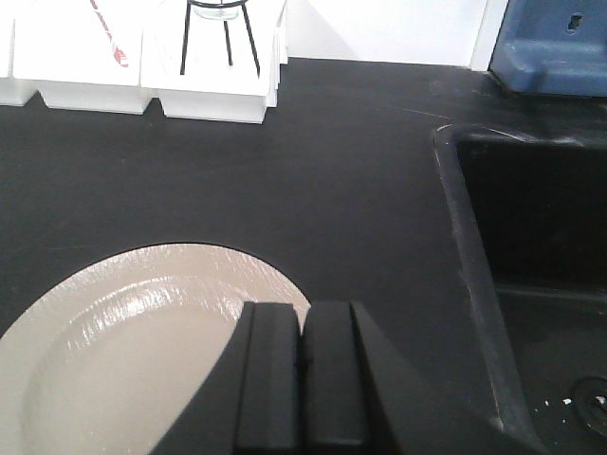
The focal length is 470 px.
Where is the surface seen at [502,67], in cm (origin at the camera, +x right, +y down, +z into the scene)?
(29.1, -21.2, 69.1)

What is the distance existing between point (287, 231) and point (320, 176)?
97 millimetres

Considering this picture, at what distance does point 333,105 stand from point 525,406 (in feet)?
1.45

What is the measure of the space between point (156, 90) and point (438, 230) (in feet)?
1.35

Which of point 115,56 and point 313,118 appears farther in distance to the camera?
point 115,56

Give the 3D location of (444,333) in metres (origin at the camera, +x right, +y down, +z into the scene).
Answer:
(0.113, 0.097, 0.379)

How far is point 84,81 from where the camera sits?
57.2 cm

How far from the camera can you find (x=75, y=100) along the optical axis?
24.07 inches

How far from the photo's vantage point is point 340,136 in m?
0.59

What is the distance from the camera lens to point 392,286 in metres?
0.41

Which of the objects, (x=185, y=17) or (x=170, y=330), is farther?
(x=185, y=17)

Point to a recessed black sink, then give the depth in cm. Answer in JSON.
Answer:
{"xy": [541, 238], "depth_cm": 69.3}

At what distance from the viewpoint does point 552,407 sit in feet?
2.06

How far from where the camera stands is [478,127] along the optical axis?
615 mm

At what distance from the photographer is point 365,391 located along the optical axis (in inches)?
3.50

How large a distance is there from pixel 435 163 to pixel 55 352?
1.401ft

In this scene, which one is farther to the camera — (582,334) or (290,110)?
(582,334)

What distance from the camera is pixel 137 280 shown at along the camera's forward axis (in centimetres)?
36.1
